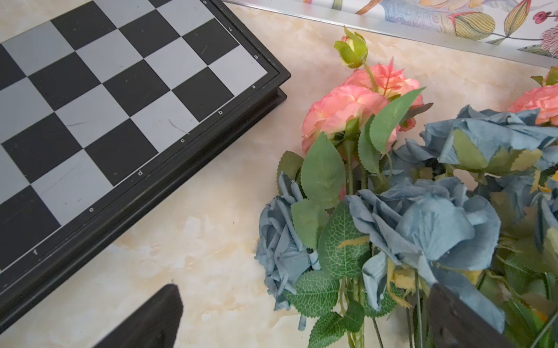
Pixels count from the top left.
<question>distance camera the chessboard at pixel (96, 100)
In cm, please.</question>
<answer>20.3</answer>
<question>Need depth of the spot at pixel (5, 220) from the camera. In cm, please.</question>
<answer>18.0</answer>
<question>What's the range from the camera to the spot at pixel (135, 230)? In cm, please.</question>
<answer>21.9</answer>
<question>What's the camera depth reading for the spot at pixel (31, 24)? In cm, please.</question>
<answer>25.7</answer>
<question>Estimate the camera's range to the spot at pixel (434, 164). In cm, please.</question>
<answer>19.1</answer>
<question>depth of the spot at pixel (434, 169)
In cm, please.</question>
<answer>19.1</answer>
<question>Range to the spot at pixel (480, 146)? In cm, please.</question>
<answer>15.6</answer>
